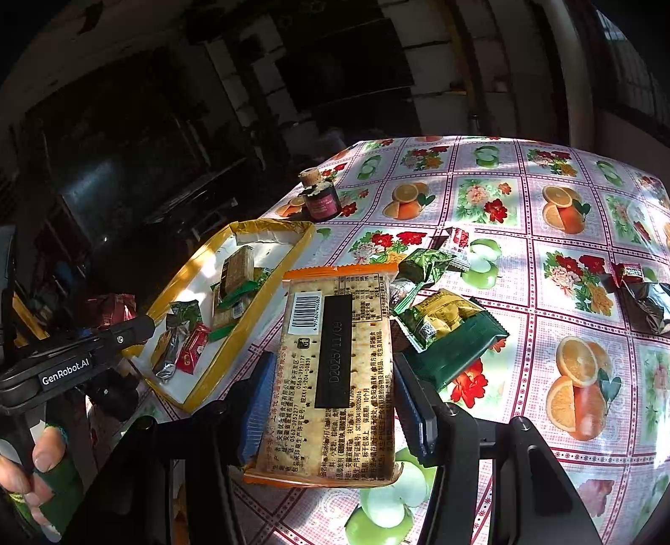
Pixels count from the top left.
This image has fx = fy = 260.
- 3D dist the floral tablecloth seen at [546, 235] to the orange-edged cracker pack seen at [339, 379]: 12.2in.
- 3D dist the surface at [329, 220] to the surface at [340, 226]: 1.6in.
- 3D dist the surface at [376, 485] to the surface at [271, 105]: 125.5in.
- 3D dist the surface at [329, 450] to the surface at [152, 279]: 122.1in.
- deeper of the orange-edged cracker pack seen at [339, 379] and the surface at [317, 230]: The surface at [317, 230].
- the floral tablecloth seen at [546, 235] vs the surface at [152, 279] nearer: The floral tablecloth seen at [546, 235].
